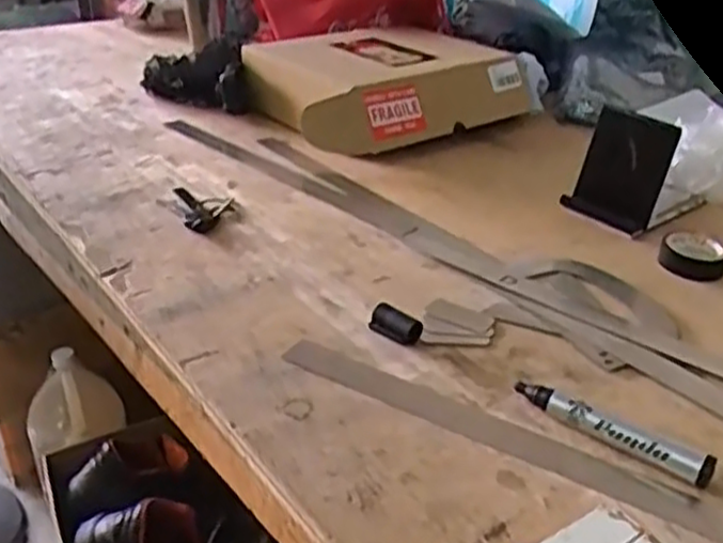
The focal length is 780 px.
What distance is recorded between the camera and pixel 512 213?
69.3 cm

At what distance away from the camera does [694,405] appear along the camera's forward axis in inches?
18.99

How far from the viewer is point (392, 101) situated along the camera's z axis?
77.3 cm

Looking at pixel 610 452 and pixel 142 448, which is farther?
pixel 142 448

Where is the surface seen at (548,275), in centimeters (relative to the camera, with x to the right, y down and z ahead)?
(14.6, 0.3, 60.7)

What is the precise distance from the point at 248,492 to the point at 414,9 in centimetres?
69.8

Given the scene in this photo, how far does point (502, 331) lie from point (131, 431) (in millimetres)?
826

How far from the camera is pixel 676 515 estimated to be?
0.412m

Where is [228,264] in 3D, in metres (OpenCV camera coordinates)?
(-0.103, -0.005, 0.598)

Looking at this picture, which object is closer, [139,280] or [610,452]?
[610,452]

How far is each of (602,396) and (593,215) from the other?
9.83 inches

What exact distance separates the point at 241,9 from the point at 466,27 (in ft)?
1.017

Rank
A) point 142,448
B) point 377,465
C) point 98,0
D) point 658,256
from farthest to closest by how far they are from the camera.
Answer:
point 98,0, point 142,448, point 658,256, point 377,465

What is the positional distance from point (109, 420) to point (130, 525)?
0.902 ft

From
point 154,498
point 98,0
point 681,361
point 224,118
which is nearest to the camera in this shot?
point 681,361

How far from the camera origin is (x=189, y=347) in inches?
20.21

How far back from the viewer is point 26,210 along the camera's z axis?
796 millimetres

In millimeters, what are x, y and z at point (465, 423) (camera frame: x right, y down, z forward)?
(62, 92, 467)

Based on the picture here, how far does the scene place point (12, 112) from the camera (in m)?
0.861

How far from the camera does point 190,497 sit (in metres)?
1.086

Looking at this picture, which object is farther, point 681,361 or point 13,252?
point 13,252

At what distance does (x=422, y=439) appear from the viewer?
45.4 cm

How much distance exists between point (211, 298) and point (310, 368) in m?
0.102
